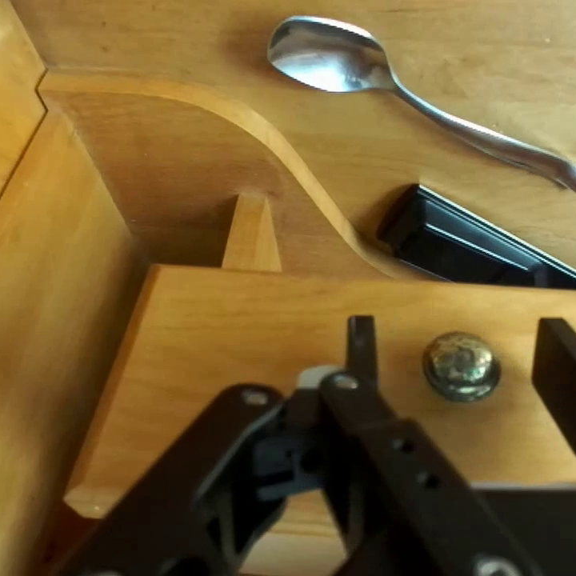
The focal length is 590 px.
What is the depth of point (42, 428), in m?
0.31
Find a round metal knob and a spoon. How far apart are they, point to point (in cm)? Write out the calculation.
Round metal knob: at (462, 367), depth ≈ 16.3 cm
Spoon: at (335, 59), depth ≈ 28.2 cm
Offset across the image ≈ 13.8 cm
Depth offset = 28.2 − 16.3 = 11.9 cm
Distance = √(offset across the image² + depth offset²) = √(13.8² + 11.9²) = 18.2 cm
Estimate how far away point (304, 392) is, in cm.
13.1
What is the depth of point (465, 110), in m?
0.32
